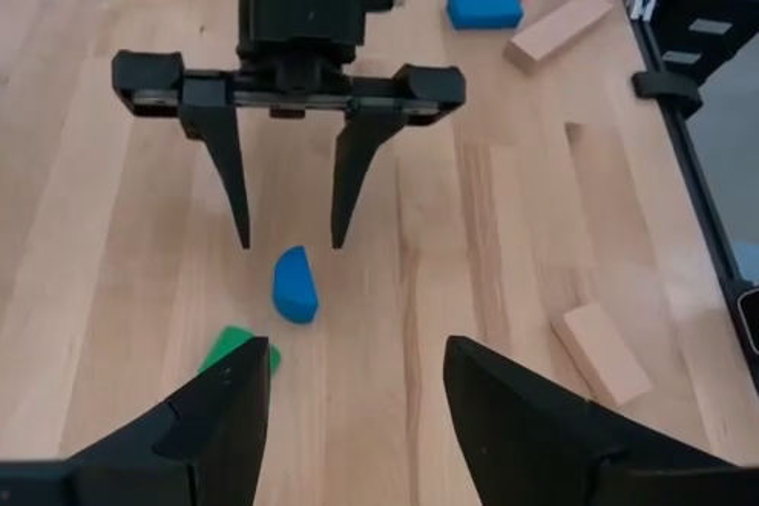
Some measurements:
An instruction says 'move ___ from the plain tan block at (606, 362) to reach the blue block at (293, 289)' in the camera's view. Which word would make it wrong, left or right? right
Suppose the plain tan block at (606, 362) is moved to where the blue block at (293, 289) now sits. Which way does it go in the image, right or left? left
